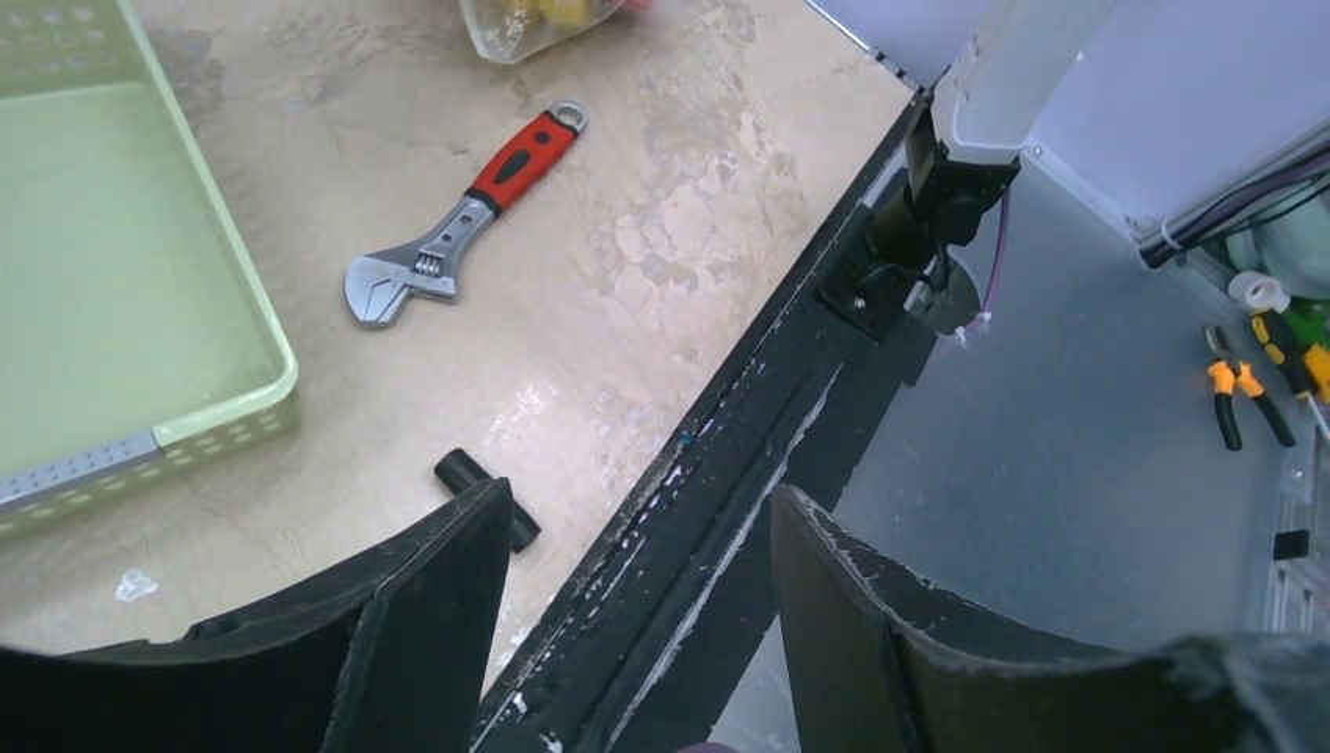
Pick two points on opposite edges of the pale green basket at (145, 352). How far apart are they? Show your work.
Physical span: about 23.7 cm
Edge pixels: (148, 46), (148, 482)
Span in pixels = 482 - 46 = 436 px
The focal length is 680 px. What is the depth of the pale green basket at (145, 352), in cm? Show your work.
Depth = focal length * physical span / span in pixels = 680 * 23.7 / 436 = 37.0 cm
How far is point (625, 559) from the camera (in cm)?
43.0
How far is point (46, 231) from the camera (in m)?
0.39
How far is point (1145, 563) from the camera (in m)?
0.57
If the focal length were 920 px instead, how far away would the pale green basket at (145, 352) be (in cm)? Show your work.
Depth = focal length * physical span / span in pixels = 920 * 23.7 / 436 = 50.0 cm
